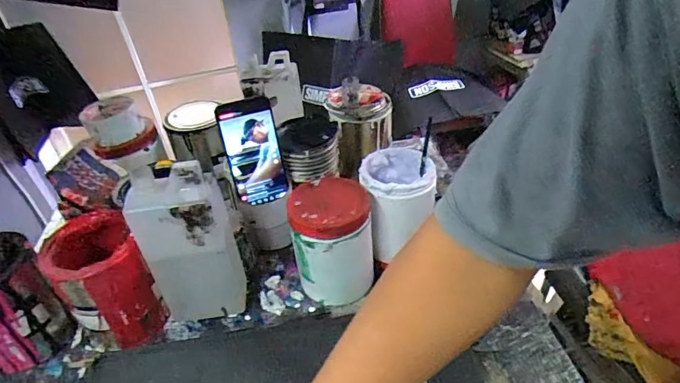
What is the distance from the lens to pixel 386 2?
2.00 meters

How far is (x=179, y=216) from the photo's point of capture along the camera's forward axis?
1.544 feet

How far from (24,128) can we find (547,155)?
221.4 centimetres

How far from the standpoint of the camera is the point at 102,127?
651 millimetres

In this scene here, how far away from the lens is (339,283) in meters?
0.55

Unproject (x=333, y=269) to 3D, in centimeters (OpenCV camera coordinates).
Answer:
(-0.8, 9.6, 53.5)

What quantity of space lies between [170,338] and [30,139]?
1.81 meters

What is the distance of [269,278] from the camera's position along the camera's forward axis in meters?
0.62

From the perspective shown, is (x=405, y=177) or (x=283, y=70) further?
(x=283, y=70)

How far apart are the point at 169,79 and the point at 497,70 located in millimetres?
1586

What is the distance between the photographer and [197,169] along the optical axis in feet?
1.53

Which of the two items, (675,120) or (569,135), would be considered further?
(569,135)

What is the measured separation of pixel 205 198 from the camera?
474 mm

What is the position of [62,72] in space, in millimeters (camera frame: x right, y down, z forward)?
(-1131, -485, 1773)

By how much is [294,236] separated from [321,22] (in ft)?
5.19

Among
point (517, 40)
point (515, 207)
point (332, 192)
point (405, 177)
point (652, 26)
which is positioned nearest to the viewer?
point (652, 26)

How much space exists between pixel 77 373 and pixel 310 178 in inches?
15.73

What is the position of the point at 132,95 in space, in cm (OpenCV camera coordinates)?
(-92.9, -43.2, 195.1)

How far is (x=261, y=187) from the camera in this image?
646mm

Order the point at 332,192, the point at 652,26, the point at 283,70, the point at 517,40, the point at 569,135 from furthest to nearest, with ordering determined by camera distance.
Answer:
the point at 517,40 > the point at 283,70 > the point at 332,192 > the point at 569,135 > the point at 652,26

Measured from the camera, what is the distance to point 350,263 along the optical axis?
1.763ft

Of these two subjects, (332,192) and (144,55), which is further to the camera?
(144,55)

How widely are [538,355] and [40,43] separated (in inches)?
78.10
